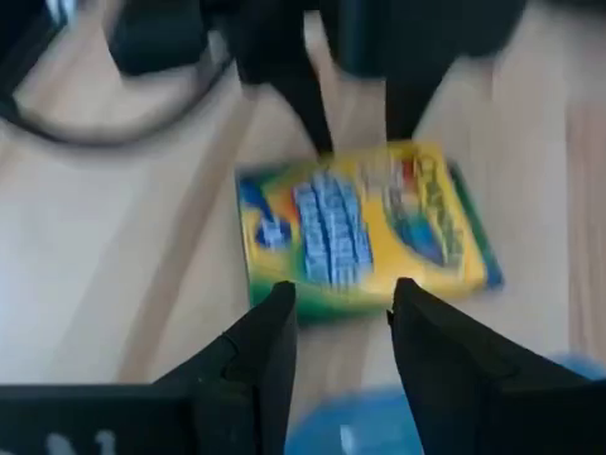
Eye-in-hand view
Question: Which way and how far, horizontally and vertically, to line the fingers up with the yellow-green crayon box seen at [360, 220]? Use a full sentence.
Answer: You point straight at the yellow-green crayon box seen at [360, 220] after moving 1.2 centimetres to the right and 0.0 centimetres up.

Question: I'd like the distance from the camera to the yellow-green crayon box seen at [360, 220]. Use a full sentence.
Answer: From the lens, the yellow-green crayon box seen at [360, 220] is about 16.7 centimetres away.

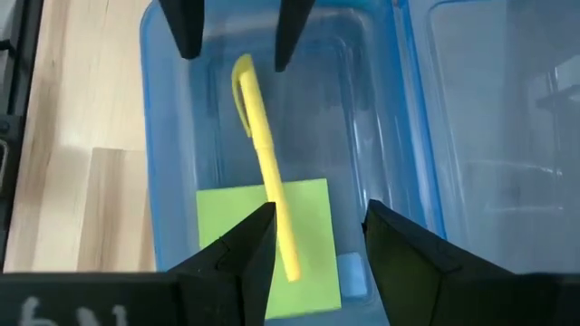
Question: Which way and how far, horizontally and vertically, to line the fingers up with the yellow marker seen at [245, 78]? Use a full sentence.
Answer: You point straight at the yellow marker seen at [245, 78] after moving 3.9 centimetres to the left and 4.2 centimetres up.

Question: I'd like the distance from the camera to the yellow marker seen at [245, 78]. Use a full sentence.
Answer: From the lens, the yellow marker seen at [245, 78] is about 17.4 centimetres away.

